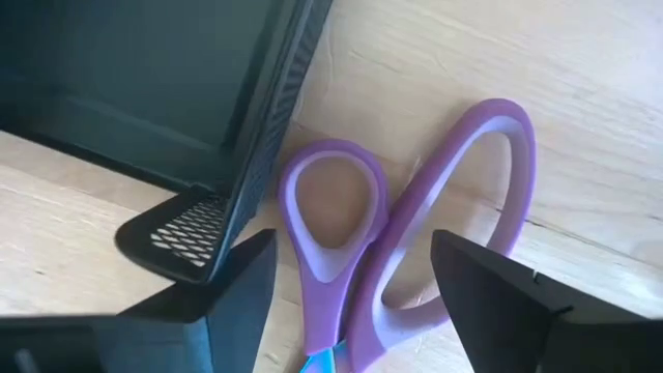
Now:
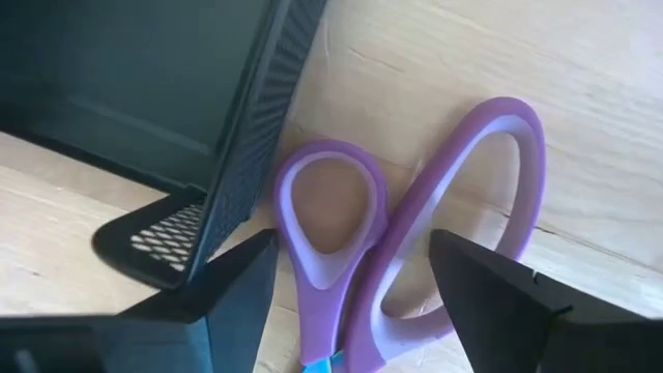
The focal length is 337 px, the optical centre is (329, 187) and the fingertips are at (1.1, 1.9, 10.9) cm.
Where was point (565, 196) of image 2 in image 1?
[553, 192]
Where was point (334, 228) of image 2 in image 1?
[336, 224]
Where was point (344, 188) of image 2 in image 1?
[345, 185]
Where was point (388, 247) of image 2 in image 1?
[389, 242]
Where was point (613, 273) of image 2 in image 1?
[597, 262]
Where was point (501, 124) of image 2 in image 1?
[495, 125]
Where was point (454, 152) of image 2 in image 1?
[450, 151]
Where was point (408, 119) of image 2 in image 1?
[407, 119]
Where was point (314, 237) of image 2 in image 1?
[317, 233]
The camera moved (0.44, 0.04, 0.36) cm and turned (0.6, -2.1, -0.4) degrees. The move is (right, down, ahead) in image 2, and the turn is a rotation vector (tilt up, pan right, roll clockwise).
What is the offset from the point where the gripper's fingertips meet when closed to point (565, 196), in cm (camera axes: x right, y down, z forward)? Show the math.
Same point in image 1: (553, 192)
Lens distortion: small
With the camera's turn undone = (553, 192) rotated by (-0.6, 2.1, 0.4) degrees = (571, 197)
Parallax in x = 571 − 565 = 6 px, too small to triangulate
Depth by eye ≈ 9.6 cm
Right of the camera = (x − centre x) × depth / focal length = (565 − 329) × 9.6 / 337 = 6.7 cm
Down from the camera = (y − centre y) × depth / focal length = (196 − 187) × 9.6 / 337 = 0.3 cm
From the fingertips = (right, down, depth) − fingertips = (6.7, 0.3, 9.6) − (1.1, 1.9, 10.9) = (5.6, -1.6, -1.3) cm
Between the fingers? no
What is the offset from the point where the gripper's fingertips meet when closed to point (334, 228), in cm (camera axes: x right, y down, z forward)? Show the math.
Same point in image 1: (336, 224)
Lens distortion: small
With the camera's turn undone = (336, 224) rotated by (-0.6, 2.1, 0.4) degrees = (348, 228)
Parallax in x = 348 − 334 = 14 px
Pixels from centre = 348 − 329 = 19 px
Depth = (focal length × move right − pixels from centre × move ahead) / parallax = (337 × 0.44 − 19 × 0.36) / 14 = (148.28 − 6.84) / 14 = 141.44 / 14 = 10.1 cm
Right of the camera = (x − centre x) × depth / focal length = (334 − 329) × 10.1 / 337 = 0.1 cm
Down from the camera = (y − centre y) × depth / focal length = (228 − 187) × 10.1 / 337 = 1.2 cm
From the fingertips = (right, down, depth) − fingertips = (0.1, 1.2, 10.1) − (1.1, 1.9, 10.9) = (-1.0, -0.7, -0.8) cm
Between the fingers? yes
